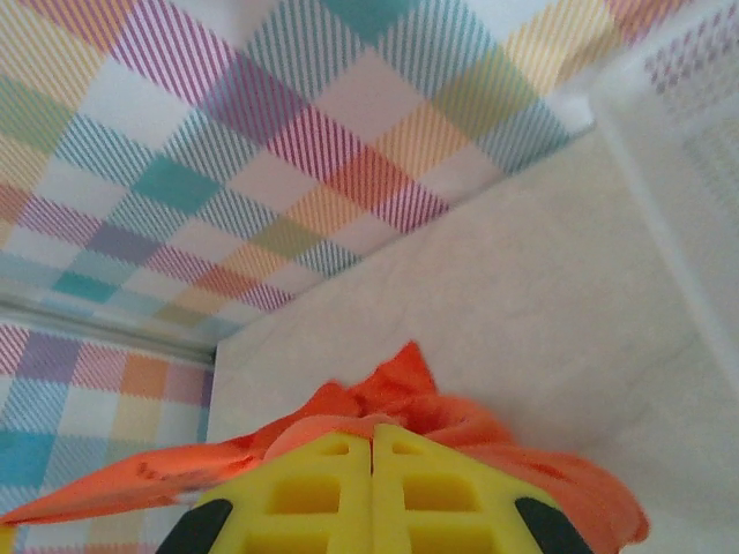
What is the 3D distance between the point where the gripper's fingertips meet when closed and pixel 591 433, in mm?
400

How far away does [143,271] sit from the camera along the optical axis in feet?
2.47

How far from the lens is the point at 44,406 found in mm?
795

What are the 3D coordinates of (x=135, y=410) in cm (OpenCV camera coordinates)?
(-45.8, 26.4, 90.3)

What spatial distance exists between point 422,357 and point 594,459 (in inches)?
9.09

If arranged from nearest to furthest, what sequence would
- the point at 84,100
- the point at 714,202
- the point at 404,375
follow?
the point at 714,202, the point at 84,100, the point at 404,375

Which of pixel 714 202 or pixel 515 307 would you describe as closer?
pixel 714 202

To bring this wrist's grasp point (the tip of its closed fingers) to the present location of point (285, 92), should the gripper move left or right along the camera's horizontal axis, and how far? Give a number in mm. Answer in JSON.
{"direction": "left", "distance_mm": 83}

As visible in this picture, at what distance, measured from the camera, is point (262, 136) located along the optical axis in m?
0.52

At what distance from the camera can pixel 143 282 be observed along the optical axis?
78.3 centimetres

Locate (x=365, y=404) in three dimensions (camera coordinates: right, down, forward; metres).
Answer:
(0.002, 0.166, 0.599)

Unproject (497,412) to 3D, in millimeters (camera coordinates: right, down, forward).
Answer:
(144, 145, 489)

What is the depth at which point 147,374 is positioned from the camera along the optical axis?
0.95 metres

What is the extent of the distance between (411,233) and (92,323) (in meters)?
0.66

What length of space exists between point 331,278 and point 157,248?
28.1 cm

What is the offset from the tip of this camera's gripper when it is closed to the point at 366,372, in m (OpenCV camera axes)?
(0.002, 0.099, 0.558)

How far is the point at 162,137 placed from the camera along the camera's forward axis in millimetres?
513

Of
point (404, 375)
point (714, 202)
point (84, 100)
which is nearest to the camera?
point (714, 202)

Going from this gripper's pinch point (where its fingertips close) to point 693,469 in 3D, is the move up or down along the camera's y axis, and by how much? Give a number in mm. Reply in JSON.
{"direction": "down", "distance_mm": 116}

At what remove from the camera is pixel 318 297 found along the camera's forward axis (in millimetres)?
794

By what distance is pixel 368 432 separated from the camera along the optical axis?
0.280 feet

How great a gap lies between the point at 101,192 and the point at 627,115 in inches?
23.85

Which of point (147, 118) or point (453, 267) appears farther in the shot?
point (453, 267)

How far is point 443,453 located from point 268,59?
17.57 inches

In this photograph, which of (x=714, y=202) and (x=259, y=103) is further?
(x=259, y=103)

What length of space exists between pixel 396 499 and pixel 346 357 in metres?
0.63

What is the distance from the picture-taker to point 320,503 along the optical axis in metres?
0.07
